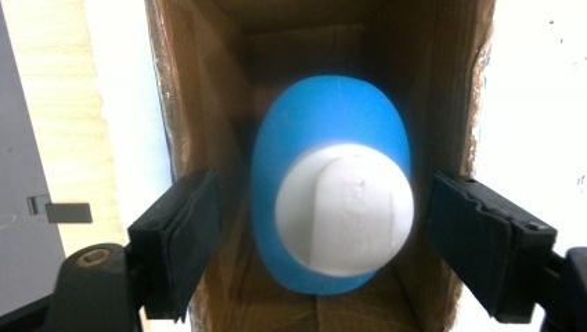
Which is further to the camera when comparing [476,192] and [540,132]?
[540,132]

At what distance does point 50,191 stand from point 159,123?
0.470ft

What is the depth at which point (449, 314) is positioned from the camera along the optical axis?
10.7 cm

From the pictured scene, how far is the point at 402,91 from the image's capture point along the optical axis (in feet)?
0.484

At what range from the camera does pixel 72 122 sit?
0.279 metres

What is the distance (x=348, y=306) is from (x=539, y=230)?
0.102m

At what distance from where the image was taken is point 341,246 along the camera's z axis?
7.2 centimetres

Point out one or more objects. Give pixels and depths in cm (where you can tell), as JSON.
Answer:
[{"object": "white cap", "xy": [344, 208], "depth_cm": 7.0}, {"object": "box", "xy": [201, 89], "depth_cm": 11.9}, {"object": "blue bottle", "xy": [326, 118]}]

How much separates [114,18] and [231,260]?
23.0 cm

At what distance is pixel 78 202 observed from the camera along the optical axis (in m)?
0.299

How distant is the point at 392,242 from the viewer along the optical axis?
0.072 metres

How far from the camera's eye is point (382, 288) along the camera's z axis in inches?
6.00

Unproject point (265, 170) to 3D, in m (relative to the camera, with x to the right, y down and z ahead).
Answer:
(-0.008, 0.001, 0.082)

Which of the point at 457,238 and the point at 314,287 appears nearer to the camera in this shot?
the point at 457,238

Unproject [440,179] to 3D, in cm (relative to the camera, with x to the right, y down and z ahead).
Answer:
(4.1, 0.4, 8.4)

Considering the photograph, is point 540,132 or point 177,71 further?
point 540,132

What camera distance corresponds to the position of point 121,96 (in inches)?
10.34
